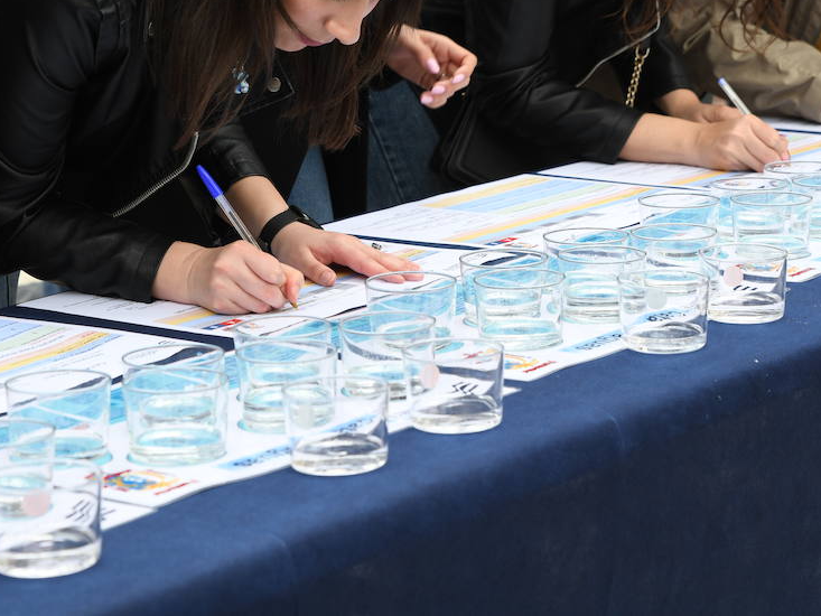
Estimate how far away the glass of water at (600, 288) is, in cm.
203.5
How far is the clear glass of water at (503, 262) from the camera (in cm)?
208.6
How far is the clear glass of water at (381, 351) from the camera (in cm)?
176.1
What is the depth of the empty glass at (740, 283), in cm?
205.9
